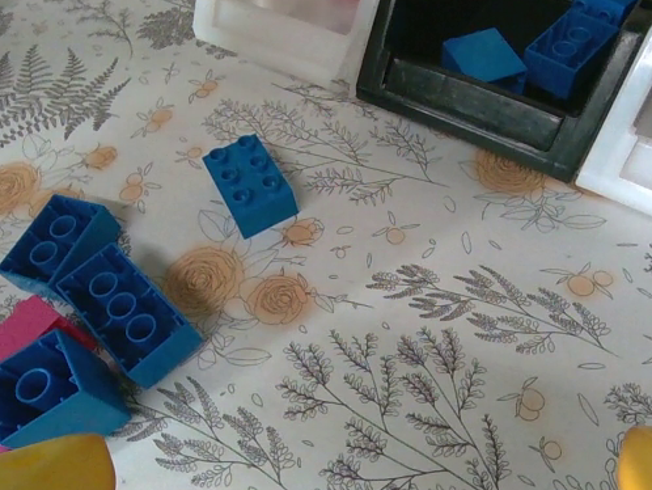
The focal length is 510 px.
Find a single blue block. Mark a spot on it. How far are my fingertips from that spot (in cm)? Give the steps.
Where the fingertips would meet: at (366, 457), depth ≈ 9.3 cm
Single blue block: at (252, 185), depth ≈ 25.6 cm
Forward = object depth − fingertip depth = 25.6 − 9.3 = 16.3 cm
Right of the fingertips ≈ -5.5 cm
Down from the fingertips ≈ -7.4 cm
Straight-line distance = √(forward² + right² + down²) = √(16.3² + (-5.5)² + (-7.4)²) = 18.7 cm
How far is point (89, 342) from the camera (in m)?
0.230
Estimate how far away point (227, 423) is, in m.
0.214
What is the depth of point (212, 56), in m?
0.345
